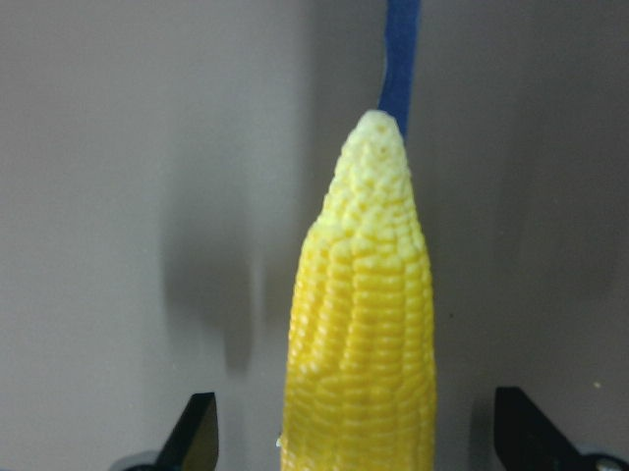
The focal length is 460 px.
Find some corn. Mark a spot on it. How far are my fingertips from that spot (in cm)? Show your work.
Where the fingertips would meet: at (352, 400), depth ≈ 16.0 cm
Corn: at (358, 333), depth ≈ 11.6 cm
Forward = object depth − fingertip depth = 11.6 − 16.0 = -4.4 cm
Right of the fingertips ≈ -0.2 cm
Down from the fingertips ≈ -3.3 cm
Straight-line distance = √(forward² + right² + down²) = √((-4.4)² + (-0.2)² + (-3.3)²) = 5.5 cm
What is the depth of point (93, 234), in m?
0.167
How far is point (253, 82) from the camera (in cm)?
15.1
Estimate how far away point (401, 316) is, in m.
0.117
